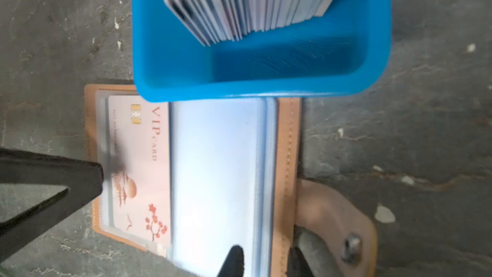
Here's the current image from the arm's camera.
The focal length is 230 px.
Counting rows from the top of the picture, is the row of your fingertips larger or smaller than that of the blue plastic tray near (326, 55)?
The row number is larger for the fingertips.
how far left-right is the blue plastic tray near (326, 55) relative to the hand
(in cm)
Maybe 2.6 centimetres right.
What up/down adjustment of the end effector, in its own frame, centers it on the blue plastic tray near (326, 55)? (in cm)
Move 6.8 centimetres up.
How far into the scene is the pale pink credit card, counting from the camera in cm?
I'd estimate 14.6 centimetres.
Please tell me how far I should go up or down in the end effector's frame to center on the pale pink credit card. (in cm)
Estimate: 1.3 centimetres up.
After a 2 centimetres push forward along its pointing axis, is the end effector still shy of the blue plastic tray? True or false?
True
